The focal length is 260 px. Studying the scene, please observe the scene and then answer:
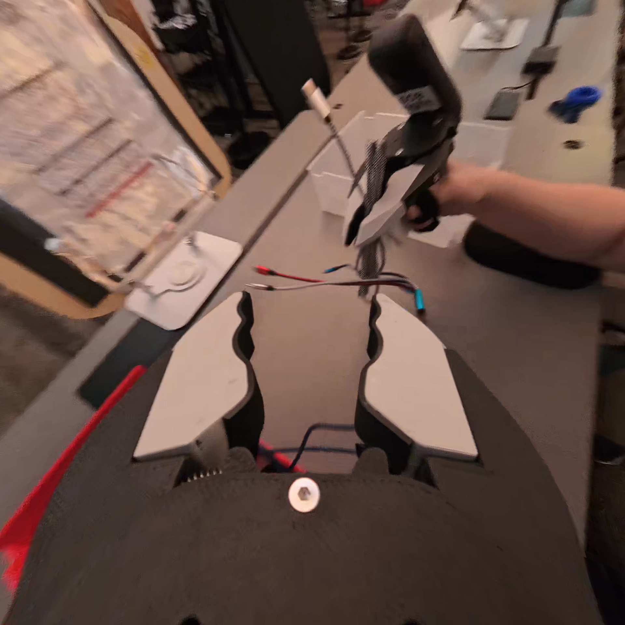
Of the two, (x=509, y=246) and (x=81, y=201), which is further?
(x=509, y=246)

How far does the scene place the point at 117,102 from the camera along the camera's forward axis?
1.094 ft

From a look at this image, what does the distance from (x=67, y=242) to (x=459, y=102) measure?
459 mm

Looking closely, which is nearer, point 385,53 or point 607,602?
point 385,53

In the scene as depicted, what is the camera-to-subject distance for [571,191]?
320 mm

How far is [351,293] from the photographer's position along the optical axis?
45.8cm

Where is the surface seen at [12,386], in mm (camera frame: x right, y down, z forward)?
(-1601, 393, 1398)

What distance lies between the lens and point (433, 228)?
1.026ft

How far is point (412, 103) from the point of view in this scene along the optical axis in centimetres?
25.2

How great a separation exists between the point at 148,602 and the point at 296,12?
1408 mm

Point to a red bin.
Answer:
[67, 456]

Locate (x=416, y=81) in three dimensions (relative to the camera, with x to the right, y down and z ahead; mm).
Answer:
(89, -199, 226)

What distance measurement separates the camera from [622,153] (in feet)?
4.50

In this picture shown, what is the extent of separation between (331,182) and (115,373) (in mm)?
515

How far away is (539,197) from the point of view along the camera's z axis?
0.31 meters

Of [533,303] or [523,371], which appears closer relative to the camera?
[523,371]

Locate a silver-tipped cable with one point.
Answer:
[270,287]

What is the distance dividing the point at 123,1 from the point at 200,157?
284.3 cm

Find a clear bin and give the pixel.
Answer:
(333,175)

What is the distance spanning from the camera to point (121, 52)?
0.33 m

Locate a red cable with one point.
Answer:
(287, 275)

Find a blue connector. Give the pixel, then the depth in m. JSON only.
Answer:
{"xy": [420, 299], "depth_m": 0.413}

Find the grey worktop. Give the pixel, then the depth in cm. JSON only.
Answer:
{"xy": [490, 355], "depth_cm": 36.7}
